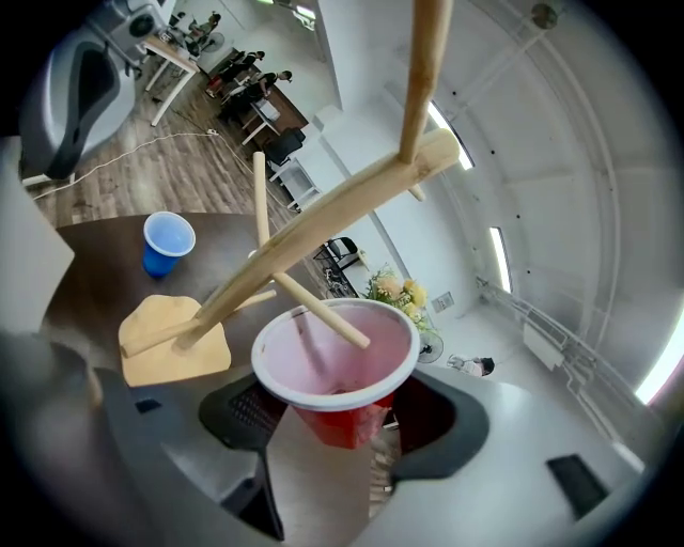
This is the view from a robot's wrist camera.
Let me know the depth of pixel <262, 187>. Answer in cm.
8.9 centimetres.
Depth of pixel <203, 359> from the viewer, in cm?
16.7 centimetres.
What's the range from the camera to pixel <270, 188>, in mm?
2671 millimetres.
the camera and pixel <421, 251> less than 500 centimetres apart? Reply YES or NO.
YES.
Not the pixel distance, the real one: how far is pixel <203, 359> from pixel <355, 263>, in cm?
361.3 centimetres.
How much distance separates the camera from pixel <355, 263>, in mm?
3709 millimetres.
